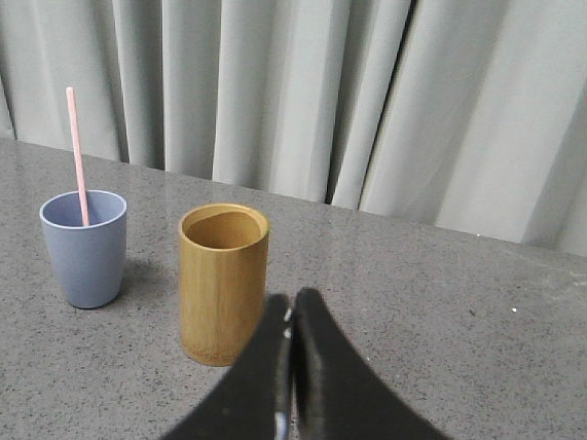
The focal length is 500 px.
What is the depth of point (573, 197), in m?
0.72
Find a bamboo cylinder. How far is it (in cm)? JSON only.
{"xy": [224, 236], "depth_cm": 49.0}
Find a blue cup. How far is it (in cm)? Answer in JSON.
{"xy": [86, 255], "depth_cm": 47.9}
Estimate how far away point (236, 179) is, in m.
0.81
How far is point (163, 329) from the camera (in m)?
0.51
